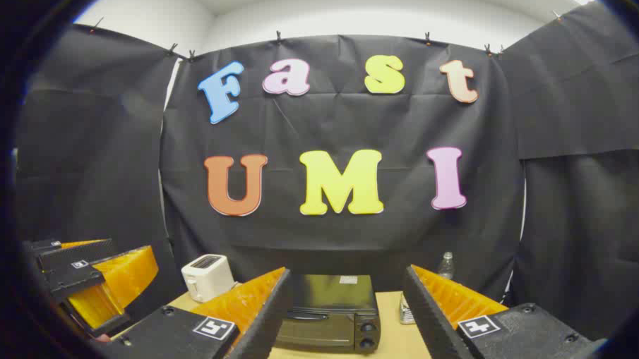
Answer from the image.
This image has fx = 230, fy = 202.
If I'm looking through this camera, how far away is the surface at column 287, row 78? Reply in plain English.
Looks like 1043mm.
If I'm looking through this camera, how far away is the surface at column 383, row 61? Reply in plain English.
About 1042mm.
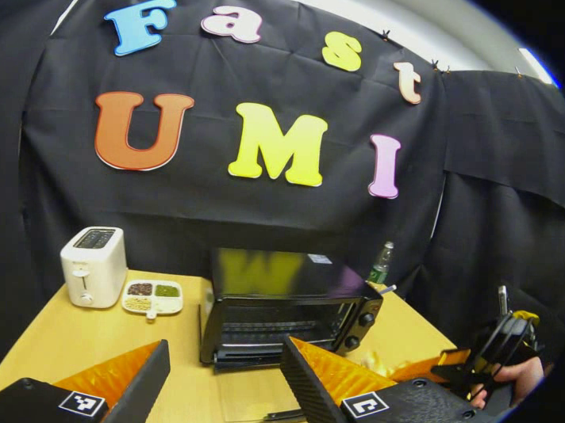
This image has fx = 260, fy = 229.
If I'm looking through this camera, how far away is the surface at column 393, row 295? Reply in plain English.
Looks like 781mm.
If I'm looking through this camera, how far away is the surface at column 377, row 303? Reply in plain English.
About 426mm.
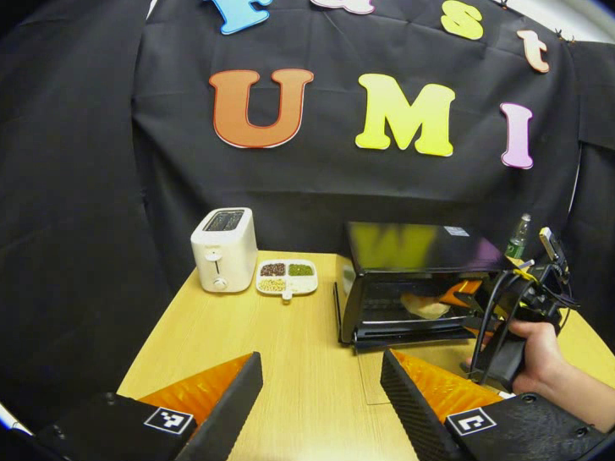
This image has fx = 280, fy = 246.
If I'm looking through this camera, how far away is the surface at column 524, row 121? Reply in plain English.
Looks like 676mm.
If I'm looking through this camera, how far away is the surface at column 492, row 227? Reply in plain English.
About 844mm.
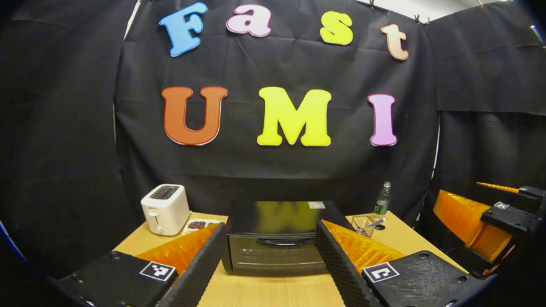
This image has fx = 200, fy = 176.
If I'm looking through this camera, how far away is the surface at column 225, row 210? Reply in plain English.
Looks like 865mm.
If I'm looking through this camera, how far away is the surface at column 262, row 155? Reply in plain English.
About 859mm.
